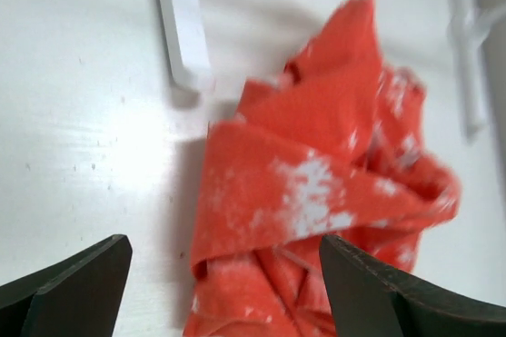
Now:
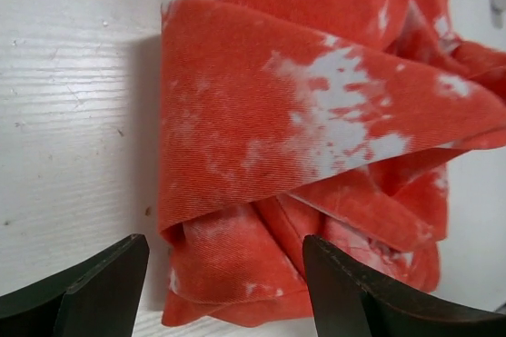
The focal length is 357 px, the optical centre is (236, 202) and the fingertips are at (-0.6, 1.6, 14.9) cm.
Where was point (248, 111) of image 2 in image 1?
[256, 192]
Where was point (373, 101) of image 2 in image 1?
[335, 192]
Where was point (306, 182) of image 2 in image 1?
[289, 239]
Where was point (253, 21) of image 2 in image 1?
[264, 137]
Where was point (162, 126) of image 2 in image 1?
[201, 197]
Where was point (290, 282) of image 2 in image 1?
[278, 314]
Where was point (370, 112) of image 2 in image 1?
[332, 198]
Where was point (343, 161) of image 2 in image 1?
[312, 227]
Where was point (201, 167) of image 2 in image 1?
[223, 224]
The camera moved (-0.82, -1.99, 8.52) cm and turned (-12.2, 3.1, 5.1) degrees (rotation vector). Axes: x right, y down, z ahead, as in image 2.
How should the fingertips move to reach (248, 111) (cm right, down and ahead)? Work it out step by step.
In image 1: (256, 192)
Lens distortion: small
Without the rotation = (256, 192) rotated by (12.2, -3.1, -5.1) degrees = (232, 114)
Shift in x = 232 - 248 = -16 px
Pixels from centre = 232 - 236 = -4 px
Depth = (focal length * move right - pixels from centre * move ahead) / shift = (357 * (-0.82) - (-4) * 8.52) / (-16) = (-292.74 - (-34.08)) / (-16) = -258.66 / (-16) = 16.2 cm
Right of the camera = (x - centre x) * depth / focal length = (248 - 236) * 16.2 / 357 = 0.5 cm
Down from the camera = (y - centre y) * depth / focal length = (111 - 202) * 16.2 / 357 = -4.1 cm
Offset = (right, down, depth) - fingertips = (0.5, -4.1, 16.2) - (-0.6, 1.6, 14.9) = (1.1, -5.7, 1.3) cm
Between the fingers? no
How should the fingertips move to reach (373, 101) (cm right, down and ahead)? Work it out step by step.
In image 1: (335, 192)
Lens distortion: small
Without the rotation = (335, 192) rotated by (12.2, -3.1, -5.1) degrees = (312, 107)
Shift in x = 312 - 373 = -61 px
Pixels from centre = 312 - 236 = 76 px
Depth = (focal length * move right - pixels from centre * move ahead) / shift = (357 * (-0.82) - 76 * 8.52) / (-61) = (-292.74 - 647.52) / (-61) = -940.26 / (-61) = 15.4 cm
Right of the camera = (x - centre x) * depth / focal length = (373 - 236) * 15.4 / 357 = 5.9 cm
Down from the camera = (y - centre y) * depth / focal length = (101 - 202) * 15.4 / 357 = -4.4 cm
Offset = (right, down, depth) - fingertips = (5.9, -4.4, 15.4) - (-0.6, 1.6, 14.9) = (6.5, -6.0, 0.5) cm
Between the fingers? no
